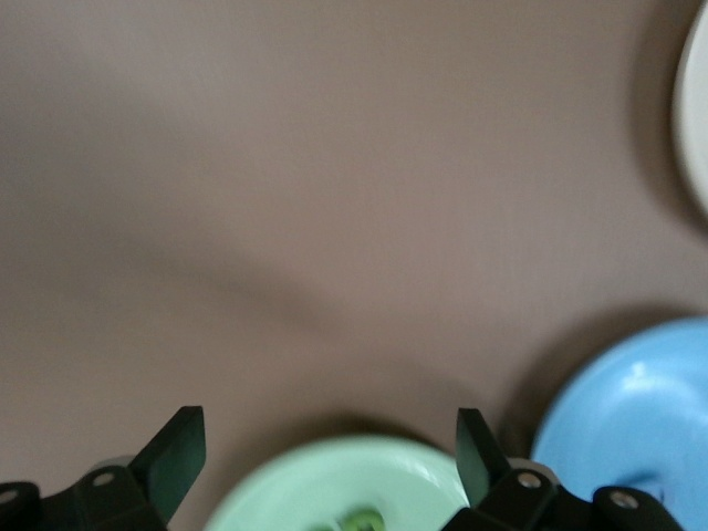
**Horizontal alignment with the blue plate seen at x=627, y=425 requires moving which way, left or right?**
right

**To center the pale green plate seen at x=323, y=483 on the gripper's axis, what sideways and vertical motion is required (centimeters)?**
left by 1.1 centimeters / down by 8.2 centimeters

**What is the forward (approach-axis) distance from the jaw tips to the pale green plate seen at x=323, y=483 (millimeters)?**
around 98 millimeters

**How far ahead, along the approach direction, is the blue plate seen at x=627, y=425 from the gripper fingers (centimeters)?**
around 10.4 centimeters

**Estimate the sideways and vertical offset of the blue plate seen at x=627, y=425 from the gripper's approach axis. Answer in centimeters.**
right by 18.3 centimeters / down by 4.6 centimeters

